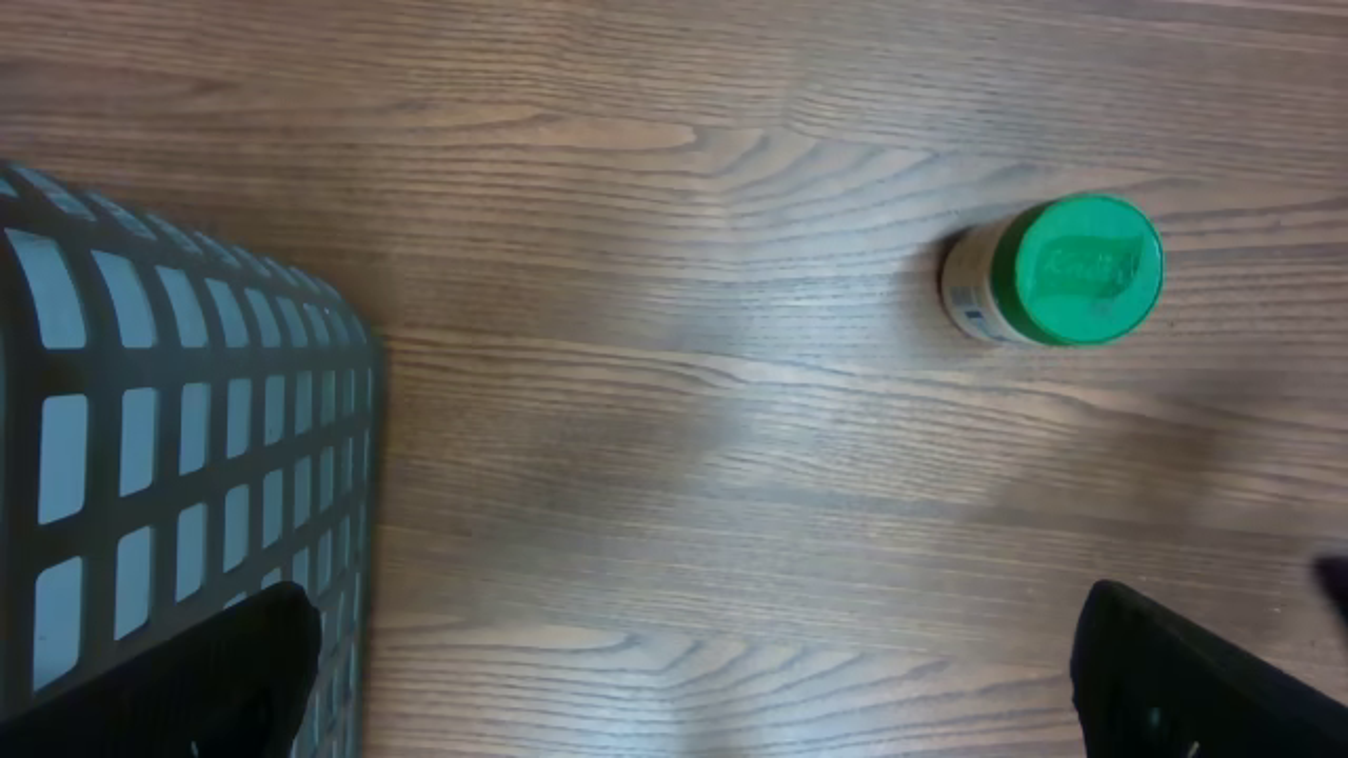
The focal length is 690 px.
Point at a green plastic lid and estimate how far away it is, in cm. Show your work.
Location: (1079, 260)
Endpoints: (993, 270), (1163, 270)
Apparent span = 1163 - 993 = 170 px
Real span ≈ 7.0 cm
Depth = focal length * real span / apparent span = 690 * 7.0 / 170 = 28.4 cm
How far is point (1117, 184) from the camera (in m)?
0.37
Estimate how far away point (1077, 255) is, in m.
0.29
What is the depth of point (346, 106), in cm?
37.0
